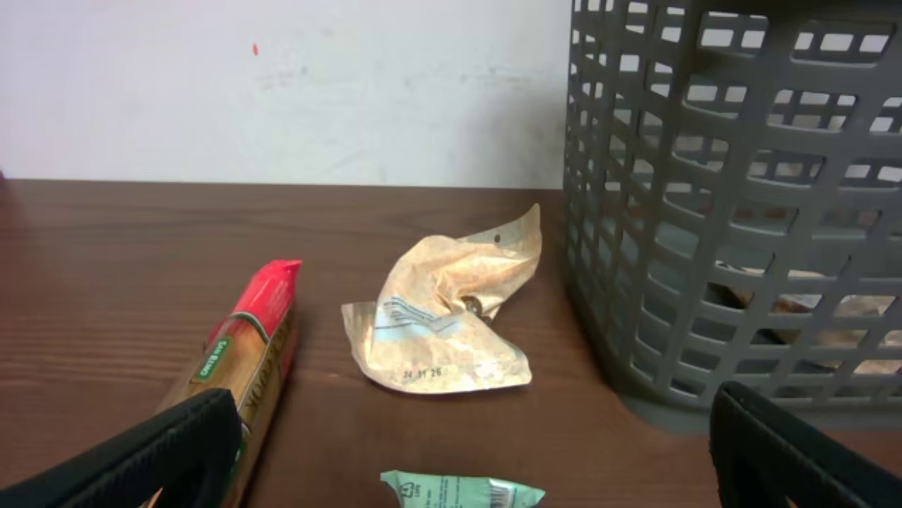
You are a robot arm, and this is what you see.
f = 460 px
**What forward advance puts the fingertips level with the beige packet seen at (427, 347)?**
17.3 centimeters

**what sideways move puts the gripper in line with the beige packet seen at (427, 347)?**
Left: 1.6 centimeters

